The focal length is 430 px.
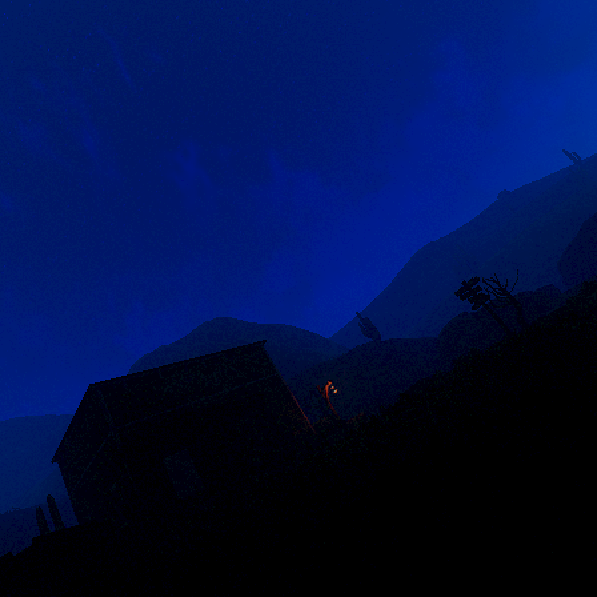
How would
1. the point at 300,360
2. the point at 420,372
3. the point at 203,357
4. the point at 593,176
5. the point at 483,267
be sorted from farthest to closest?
1. the point at 593,176
2. the point at 483,267
3. the point at 300,360
4. the point at 420,372
5. the point at 203,357

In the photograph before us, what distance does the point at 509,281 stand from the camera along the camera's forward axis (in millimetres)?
65018

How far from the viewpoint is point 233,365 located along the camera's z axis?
22892mm

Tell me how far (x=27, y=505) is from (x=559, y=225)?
85059mm

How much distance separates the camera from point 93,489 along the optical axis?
1904cm

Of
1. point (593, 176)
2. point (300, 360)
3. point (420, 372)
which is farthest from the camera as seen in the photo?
point (593, 176)

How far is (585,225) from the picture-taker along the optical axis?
43742mm

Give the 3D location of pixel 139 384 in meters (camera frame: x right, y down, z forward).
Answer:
(-7.34, 3.96, 18.92)

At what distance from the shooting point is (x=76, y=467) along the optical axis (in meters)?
20.2

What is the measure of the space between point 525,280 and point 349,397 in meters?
38.0

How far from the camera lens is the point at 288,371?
170ft

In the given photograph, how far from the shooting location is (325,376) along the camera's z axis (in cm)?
4124

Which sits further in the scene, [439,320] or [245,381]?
[439,320]

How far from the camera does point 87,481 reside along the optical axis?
1949 centimetres

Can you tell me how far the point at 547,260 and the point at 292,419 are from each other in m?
52.4

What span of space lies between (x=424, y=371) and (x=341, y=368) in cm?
755

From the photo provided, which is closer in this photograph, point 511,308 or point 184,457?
point 184,457

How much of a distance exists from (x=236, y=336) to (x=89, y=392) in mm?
50623

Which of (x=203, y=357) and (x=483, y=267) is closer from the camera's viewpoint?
(x=203, y=357)

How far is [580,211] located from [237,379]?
194ft

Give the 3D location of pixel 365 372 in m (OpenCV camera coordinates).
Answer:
(6.04, 6.90, 40.12)

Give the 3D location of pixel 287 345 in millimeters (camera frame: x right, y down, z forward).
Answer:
(-1848, 6796, 60522)

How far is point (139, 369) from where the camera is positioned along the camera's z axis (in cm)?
6862
